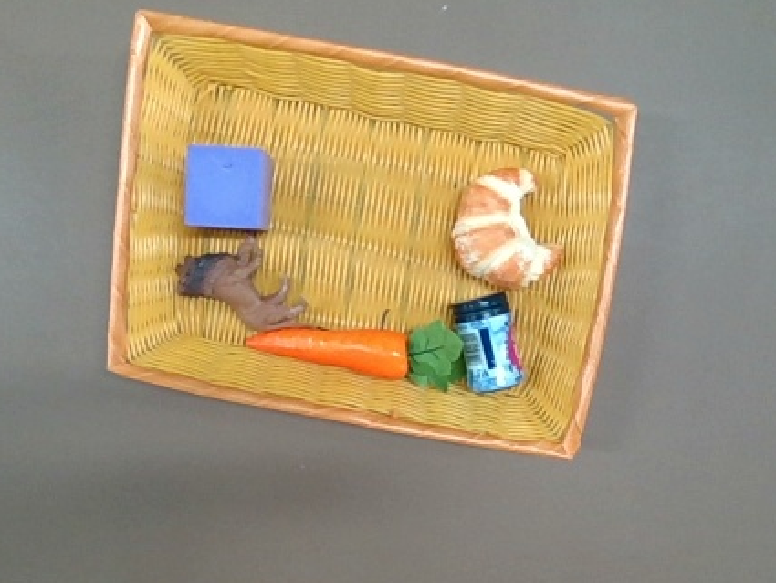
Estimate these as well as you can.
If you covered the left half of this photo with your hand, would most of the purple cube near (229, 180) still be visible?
No
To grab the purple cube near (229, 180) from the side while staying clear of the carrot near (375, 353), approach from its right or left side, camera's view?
Left
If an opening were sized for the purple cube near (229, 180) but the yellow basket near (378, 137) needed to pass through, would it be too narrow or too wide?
Too narrow
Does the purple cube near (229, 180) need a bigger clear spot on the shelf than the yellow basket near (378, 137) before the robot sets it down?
No
